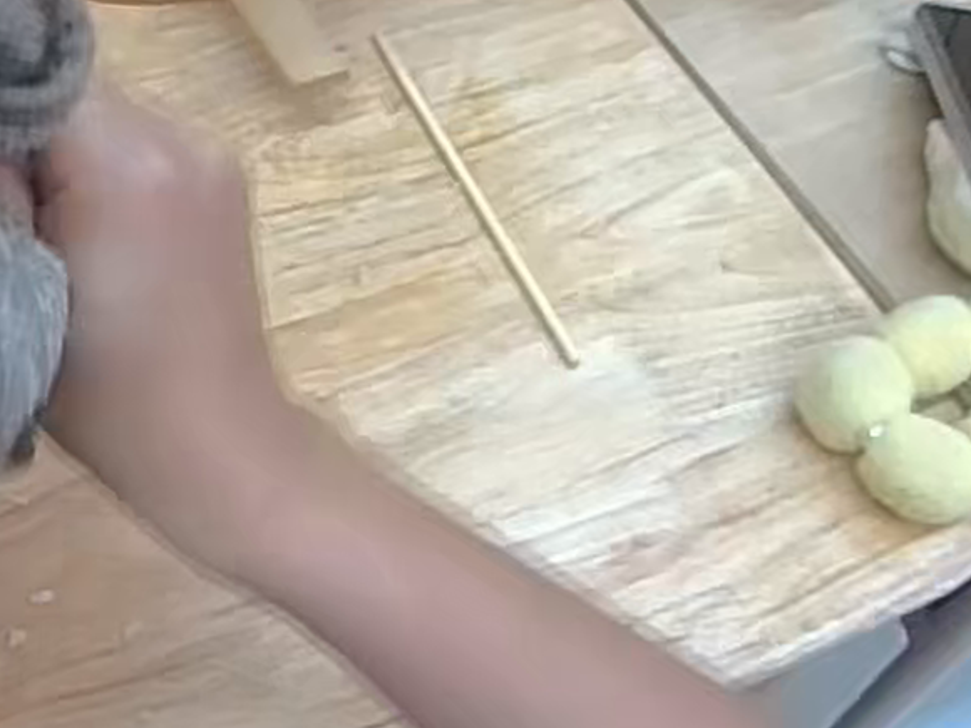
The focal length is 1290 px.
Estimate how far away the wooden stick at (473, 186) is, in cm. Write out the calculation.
Edges: (379, 38), (578, 368)
Real size ≈ 16.1 cm
Apparent size = √((578 − 379)² + (368 − 38)²) = 385 px
Distance from the camera = focal length × real size / apparent size = 1290 × 16.1 / 385 = 53.9 cm
